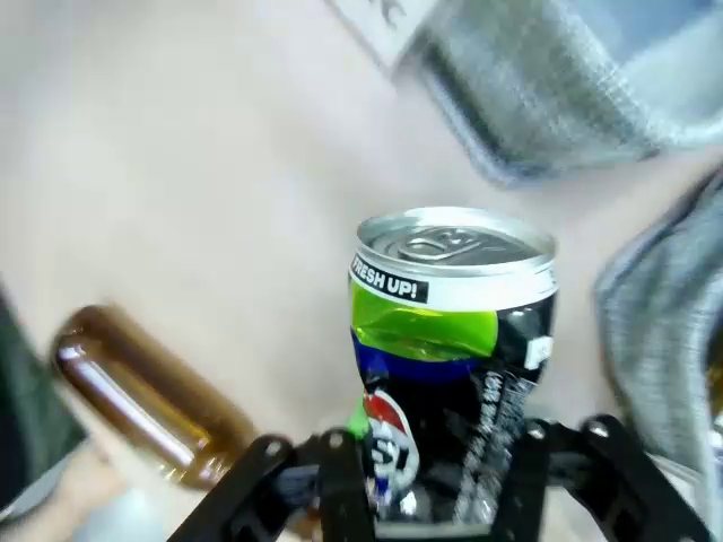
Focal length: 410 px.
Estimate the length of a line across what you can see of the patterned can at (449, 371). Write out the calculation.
Actual size: about 5.0 cm
Endpoints: (360, 374), (542, 369)
Size in the image = sqrt((542 - 360)^2 + (374 - 369)^2) = 182 px
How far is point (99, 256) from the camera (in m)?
0.220
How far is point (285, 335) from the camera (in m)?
0.219
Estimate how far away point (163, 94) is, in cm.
19.5
